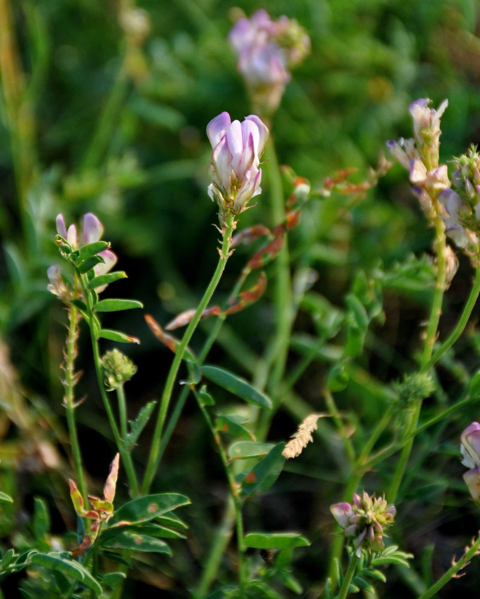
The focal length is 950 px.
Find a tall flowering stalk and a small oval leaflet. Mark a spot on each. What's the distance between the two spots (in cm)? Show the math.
Tall flowering stalk: pixel (232, 202), depth ≈ 19.9 cm
Small oval leaflet: pixel (236, 386), depth ≈ 22.2 cm
Difference across the image ≈ 4.1 cm
Depth difference = 22.2 − 19.9 = 2.3 cm
Distance = √(difference across the image² + depth difference²) = √(4.1² + 2.3²) = 4.7 cm
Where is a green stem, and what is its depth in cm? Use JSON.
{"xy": [425, 360], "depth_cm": 23.4}
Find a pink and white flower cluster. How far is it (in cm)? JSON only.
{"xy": [423, 154], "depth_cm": 22.0}
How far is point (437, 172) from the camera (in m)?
0.216
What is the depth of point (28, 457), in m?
0.287
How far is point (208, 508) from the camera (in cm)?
30.4
